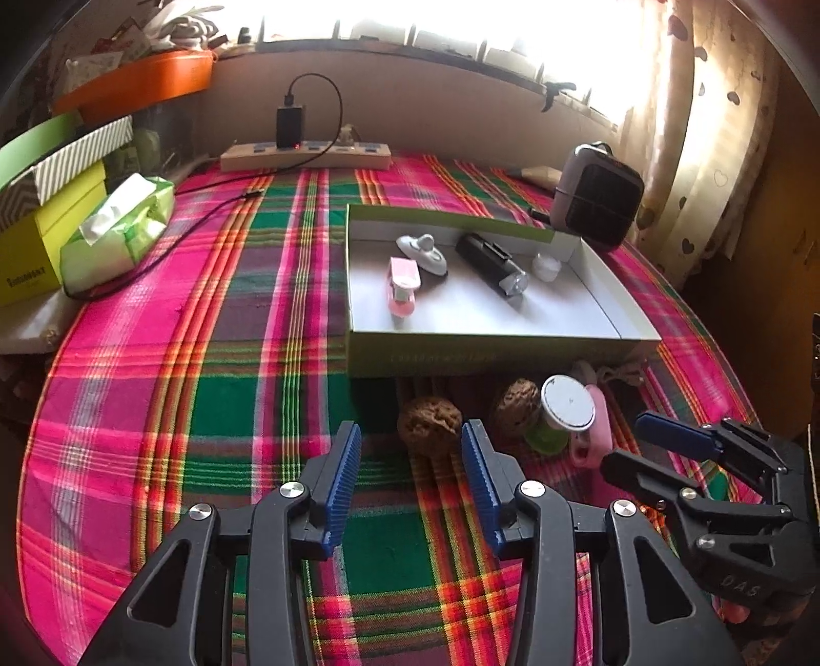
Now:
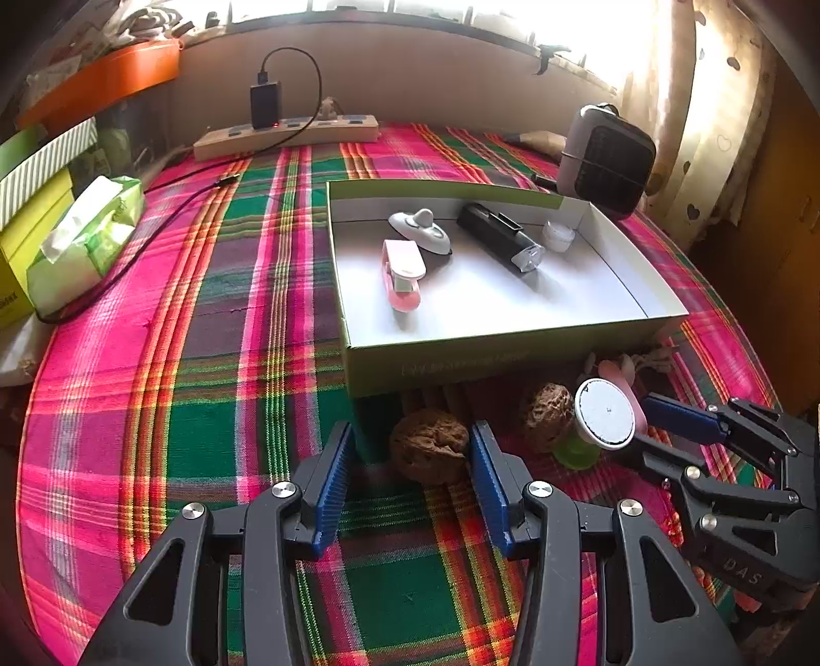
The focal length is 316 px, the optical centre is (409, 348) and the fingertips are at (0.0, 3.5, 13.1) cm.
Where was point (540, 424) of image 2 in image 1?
[509, 408]
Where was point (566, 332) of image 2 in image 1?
[540, 341]
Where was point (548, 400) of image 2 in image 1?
[517, 390]
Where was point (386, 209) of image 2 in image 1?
[395, 232]
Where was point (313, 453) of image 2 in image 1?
[321, 426]
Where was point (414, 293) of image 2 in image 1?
[410, 303]
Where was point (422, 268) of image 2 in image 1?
[418, 281]
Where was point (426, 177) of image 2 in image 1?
[431, 207]
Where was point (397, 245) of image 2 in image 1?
[400, 262]
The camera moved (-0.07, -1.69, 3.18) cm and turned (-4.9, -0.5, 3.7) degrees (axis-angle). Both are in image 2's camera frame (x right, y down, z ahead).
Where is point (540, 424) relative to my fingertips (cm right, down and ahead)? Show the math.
Same point in image 1: (509, 408)
Lens distortion: small
Without the rotation = (509, 408) rotated by (4.9, 0.5, -3.7) degrees = (514, 374)
Parallax in y = 374 - 424 = -50 px
Pixels from centre = 374 - 348 = 26 px
Depth = (focal length * move down - pixels from centre * move ahead) / parallax = (316 * (-1.69) - 26 * 3.18) / (-50) = (-534.04 - 82.68) / (-50) = -616.72 / (-50) = 12.3 cm
Right of the camera ~ 5.5 cm
Down from the camera ~ 3.2 cm
From the fingertips = (right, down, depth) - fingertips = (5.5, 3.2, 12.3) - (0.0, 3.5, 13.1) = (5.5, -0.3, -0.8) cm
Between the fingers? no
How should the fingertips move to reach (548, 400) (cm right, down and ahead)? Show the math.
Same point in image 1: (517, 390)
Lens distortion: small
Without the rotation = (517, 390) rotated by (4.9, 0.5, -3.7) degrees = (521, 356)
Parallax in y = 356 - 400 = -44 px
Pixels from centre = 356 - 348 = 8 px
Depth = (focal length * move down - pixels from centre * move ahead) / parallax = (316 * (-1.69) - 8 * 3.18) / (-44) = (-534.04 - 25.44) / (-44) = -559.48 / (-44) = 12.7 cm
Right of the camera ~ 6.0 cm
Down from the camera ~ 2.3 cm
From the fingertips = (right, down, depth) - fingertips = (6.0, 2.3, 12.7) - (0.0, 3.5, 13.1) = (6.0, -1.2, -0.4) cm
Between the fingers? no
